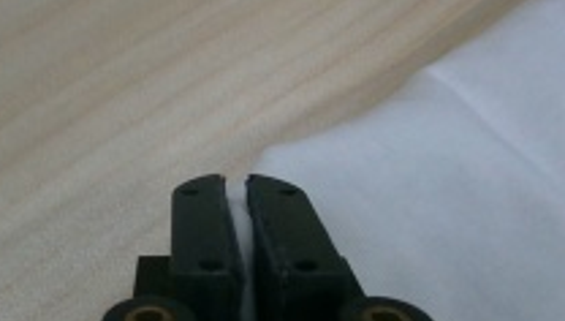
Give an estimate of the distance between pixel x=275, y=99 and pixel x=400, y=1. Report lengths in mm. 48
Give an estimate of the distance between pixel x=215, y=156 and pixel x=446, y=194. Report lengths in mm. 47
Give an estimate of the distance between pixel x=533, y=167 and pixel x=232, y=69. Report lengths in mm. 66
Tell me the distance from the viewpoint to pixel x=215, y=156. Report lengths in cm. 12.8
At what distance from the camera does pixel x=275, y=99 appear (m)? 0.138
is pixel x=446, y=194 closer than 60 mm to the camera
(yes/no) no
